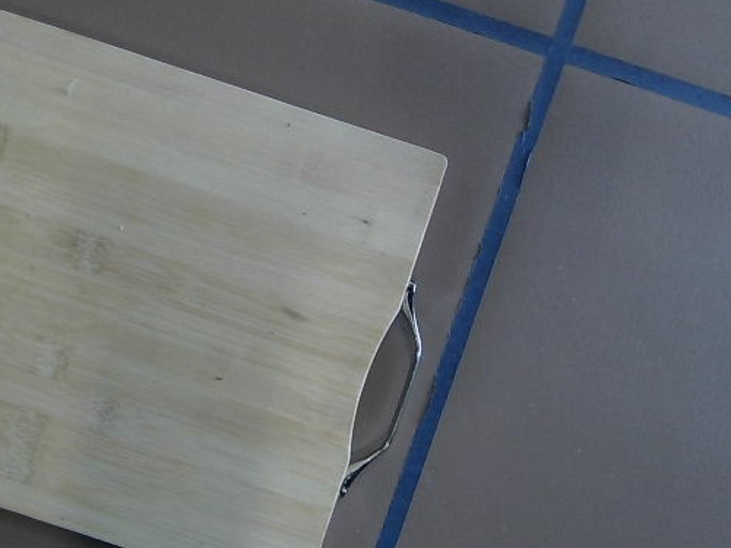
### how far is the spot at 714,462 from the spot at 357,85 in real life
10.6in

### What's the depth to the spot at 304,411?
13.2in

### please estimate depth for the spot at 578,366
13.9in

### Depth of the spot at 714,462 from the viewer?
14.0in

